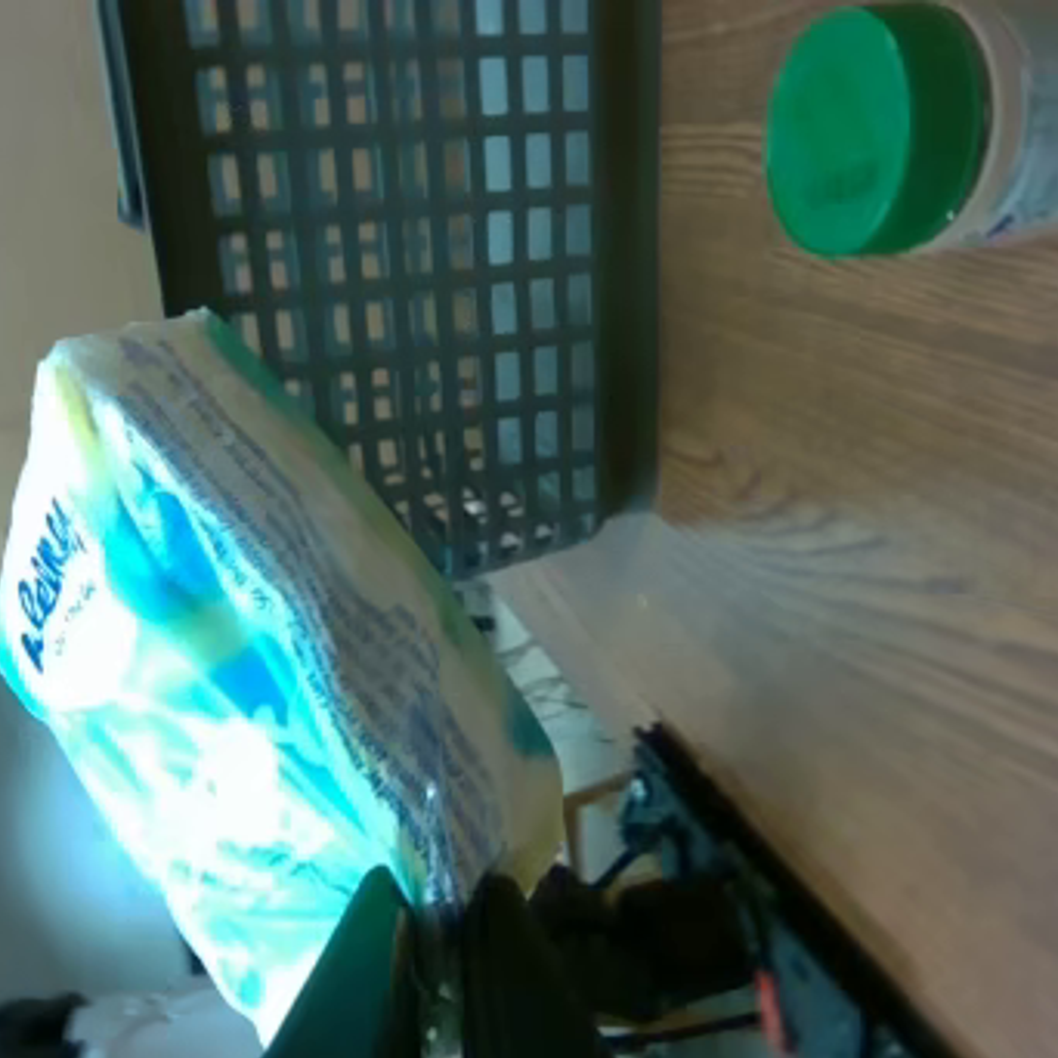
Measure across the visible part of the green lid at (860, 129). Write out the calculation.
Actual size ≈ 6.2 cm
Edges: (765, 129), (985, 129)
Apparent size = 985 - 765 = 220 px
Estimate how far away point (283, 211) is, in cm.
46.7
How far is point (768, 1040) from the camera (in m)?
0.552
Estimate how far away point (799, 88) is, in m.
0.285
